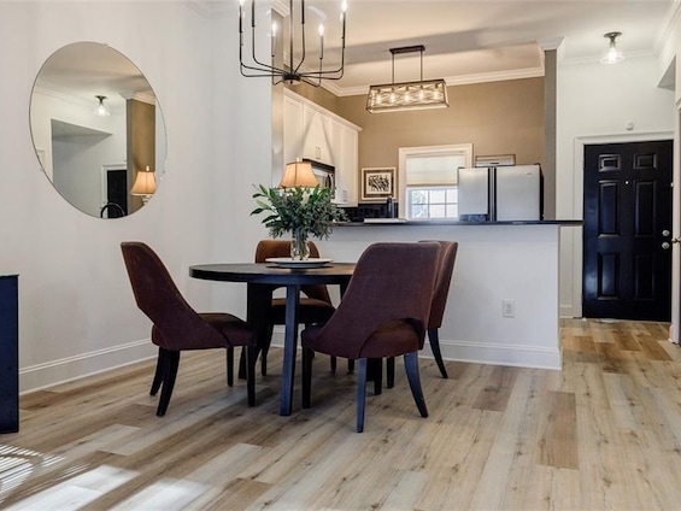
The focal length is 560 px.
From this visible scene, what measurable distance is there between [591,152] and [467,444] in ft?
15.3

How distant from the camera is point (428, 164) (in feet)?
22.8

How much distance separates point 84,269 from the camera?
11.0 feet

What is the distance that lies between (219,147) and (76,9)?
1.44 meters

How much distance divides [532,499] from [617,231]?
191 inches

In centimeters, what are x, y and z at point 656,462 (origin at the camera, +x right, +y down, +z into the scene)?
(118, 78, 211)

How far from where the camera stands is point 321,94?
6.83 m

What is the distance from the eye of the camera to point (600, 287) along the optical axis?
237 inches

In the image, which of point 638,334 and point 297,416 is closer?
point 297,416

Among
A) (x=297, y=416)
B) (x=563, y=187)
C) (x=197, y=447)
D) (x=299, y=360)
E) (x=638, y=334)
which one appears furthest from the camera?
(x=563, y=187)

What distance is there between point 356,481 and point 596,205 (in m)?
5.02

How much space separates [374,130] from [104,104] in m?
4.18

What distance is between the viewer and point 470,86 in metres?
6.68

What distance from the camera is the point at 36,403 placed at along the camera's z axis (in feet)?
9.21

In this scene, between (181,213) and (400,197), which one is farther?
(400,197)

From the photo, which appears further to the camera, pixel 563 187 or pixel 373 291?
pixel 563 187

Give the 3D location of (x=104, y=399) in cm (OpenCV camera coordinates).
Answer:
(-123, 75, 288)

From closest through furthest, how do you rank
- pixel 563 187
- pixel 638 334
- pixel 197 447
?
pixel 197 447
pixel 638 334
pixel 563 187

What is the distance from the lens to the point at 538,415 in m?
2.67

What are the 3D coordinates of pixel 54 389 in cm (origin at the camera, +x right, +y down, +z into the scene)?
(-157, 74, 305)

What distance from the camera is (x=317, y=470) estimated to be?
2021mm

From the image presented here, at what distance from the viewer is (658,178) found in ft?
18.9

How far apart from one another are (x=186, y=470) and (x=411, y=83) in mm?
4083
